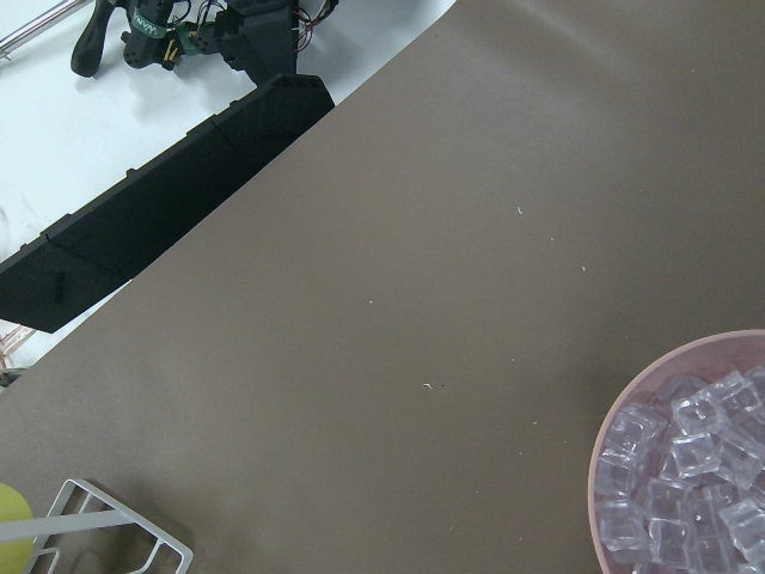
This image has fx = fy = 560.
true width of the ice located at column 695, row 451 - 2.5 cm
